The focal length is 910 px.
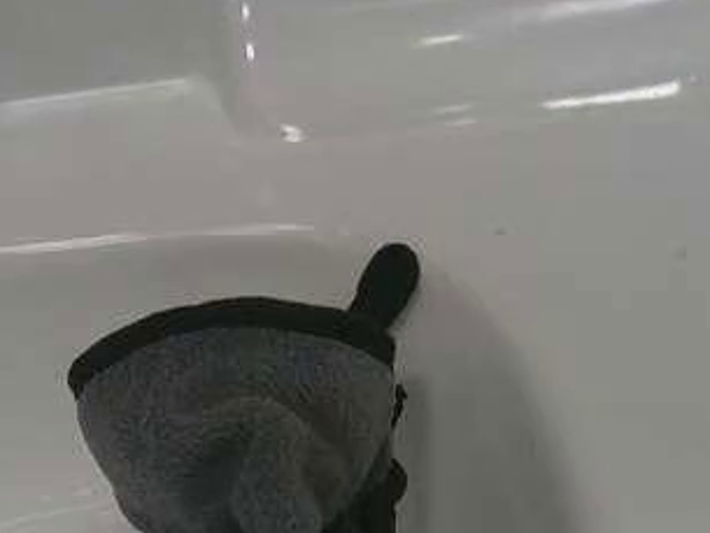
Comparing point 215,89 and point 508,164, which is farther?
point 215,89

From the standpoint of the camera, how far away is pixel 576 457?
0.716ft

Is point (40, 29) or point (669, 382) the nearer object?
point (669, 382)

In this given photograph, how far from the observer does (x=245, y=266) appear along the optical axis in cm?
29.5

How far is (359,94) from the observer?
0.334 metres

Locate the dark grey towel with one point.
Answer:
[240,429]

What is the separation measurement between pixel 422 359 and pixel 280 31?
0.481 feet

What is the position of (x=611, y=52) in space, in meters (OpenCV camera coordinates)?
(0.086, -0.072, 0.331)

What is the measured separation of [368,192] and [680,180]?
94 mm

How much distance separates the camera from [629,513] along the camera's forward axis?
0.670ft

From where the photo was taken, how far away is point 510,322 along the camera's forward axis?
0.837 feet

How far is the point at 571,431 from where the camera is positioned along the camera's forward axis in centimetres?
22.4

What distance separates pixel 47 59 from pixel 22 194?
0.202 feet

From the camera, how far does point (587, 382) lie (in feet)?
0.767

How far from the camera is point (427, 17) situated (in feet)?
1.105

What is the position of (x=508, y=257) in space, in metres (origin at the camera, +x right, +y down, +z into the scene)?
(0.044, -0.002, 0.275)

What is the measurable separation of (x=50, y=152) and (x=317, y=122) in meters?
0.102

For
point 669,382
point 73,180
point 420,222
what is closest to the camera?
point 669,382
